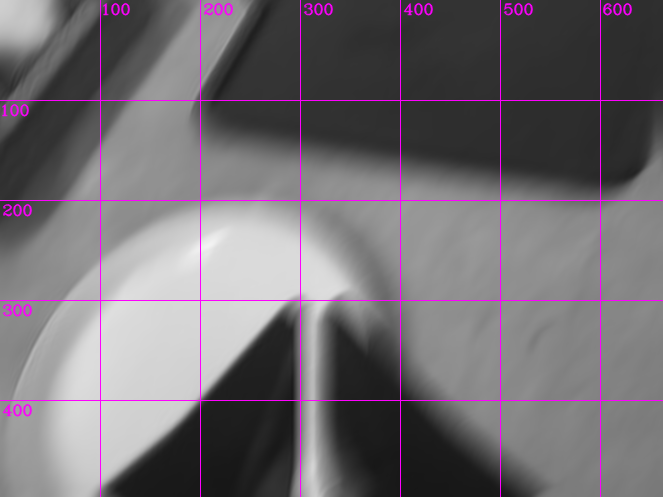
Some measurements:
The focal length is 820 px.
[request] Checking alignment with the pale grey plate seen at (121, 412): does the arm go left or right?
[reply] Left
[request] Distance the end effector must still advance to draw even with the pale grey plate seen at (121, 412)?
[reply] 22.6 cm
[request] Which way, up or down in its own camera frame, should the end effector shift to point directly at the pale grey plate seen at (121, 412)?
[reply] Down
